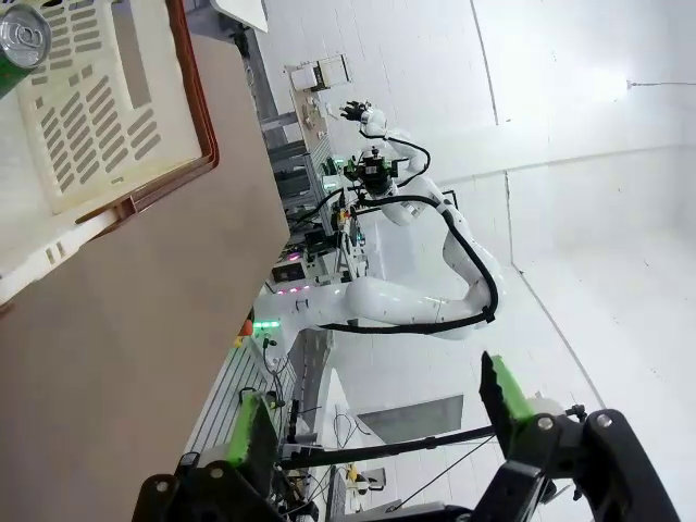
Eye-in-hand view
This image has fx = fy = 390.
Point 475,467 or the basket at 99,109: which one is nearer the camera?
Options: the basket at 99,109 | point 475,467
the basket at 99,109
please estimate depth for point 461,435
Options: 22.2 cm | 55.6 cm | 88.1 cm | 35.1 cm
88.1 cm
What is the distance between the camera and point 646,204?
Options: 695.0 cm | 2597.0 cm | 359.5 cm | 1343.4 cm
359.5 cm
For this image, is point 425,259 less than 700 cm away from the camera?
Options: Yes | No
Yes
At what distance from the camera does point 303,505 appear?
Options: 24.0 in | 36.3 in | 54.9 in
36.3 in
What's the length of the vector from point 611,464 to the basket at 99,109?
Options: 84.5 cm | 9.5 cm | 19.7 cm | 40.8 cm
40.8 cm
